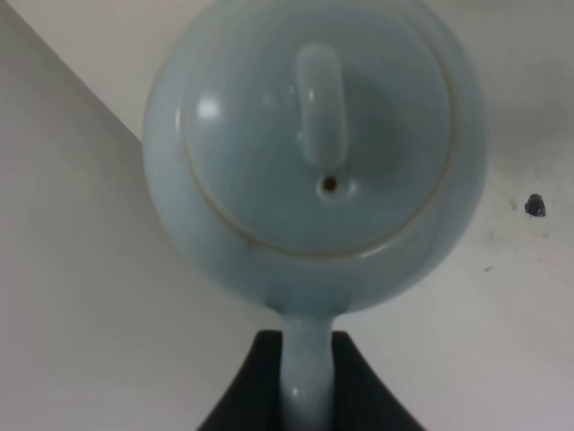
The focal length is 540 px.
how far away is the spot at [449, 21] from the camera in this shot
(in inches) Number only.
7.5
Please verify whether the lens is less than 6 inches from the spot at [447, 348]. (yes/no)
no
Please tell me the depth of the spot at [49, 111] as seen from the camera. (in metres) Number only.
0.375
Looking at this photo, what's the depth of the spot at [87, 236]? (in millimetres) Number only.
372
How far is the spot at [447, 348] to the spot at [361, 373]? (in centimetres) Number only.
24.4
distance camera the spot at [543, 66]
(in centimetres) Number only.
18.4
